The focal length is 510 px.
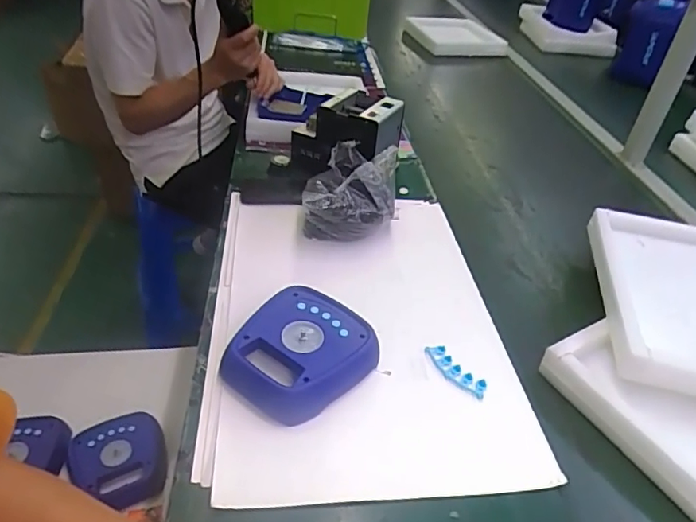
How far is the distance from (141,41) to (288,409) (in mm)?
805

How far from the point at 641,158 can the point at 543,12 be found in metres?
1.214

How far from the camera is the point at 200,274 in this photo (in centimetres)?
154.1

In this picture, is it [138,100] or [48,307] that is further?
[48,307]

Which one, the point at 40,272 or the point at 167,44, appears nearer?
the point at 167,44

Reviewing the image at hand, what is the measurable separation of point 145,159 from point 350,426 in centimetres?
82.5

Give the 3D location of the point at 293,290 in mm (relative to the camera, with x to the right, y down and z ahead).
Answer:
(-74, 40, 691)

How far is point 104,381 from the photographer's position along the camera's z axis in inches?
41.79

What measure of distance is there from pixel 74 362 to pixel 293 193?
612 millimetres

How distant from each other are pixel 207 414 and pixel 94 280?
1.329 metres

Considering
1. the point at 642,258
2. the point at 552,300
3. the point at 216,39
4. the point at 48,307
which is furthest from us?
the point at 48,307

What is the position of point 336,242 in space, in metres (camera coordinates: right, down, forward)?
(-0.019, -0.031, 0.850)

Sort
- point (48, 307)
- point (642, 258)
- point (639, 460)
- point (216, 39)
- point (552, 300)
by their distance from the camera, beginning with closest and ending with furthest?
1. point (639, 460)
2. point (642, 258)
3. point (216, 39)
4. point (552, 300)
5. point (48, 307)

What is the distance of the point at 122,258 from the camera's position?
69.49 inches

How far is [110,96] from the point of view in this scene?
42.01 inches

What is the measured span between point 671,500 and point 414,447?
0.942 feet

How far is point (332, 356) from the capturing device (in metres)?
0.612

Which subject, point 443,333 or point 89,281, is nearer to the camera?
point 443,333

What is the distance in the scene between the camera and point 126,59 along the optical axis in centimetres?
97.0

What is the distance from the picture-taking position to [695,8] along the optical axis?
991 mm

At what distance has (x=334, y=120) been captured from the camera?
0.936m

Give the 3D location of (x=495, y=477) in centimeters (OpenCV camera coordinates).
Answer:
(18.2, 26.7, 63.0)

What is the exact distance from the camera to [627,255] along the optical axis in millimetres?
842
